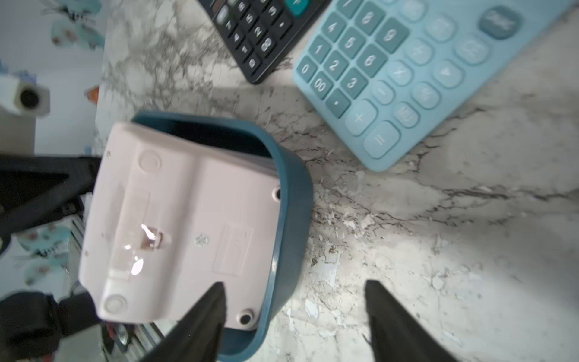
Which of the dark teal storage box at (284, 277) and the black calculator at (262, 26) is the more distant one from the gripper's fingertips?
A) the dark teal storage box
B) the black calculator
B
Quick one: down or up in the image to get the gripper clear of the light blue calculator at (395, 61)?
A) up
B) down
B
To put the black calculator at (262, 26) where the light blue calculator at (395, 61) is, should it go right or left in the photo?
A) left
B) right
B
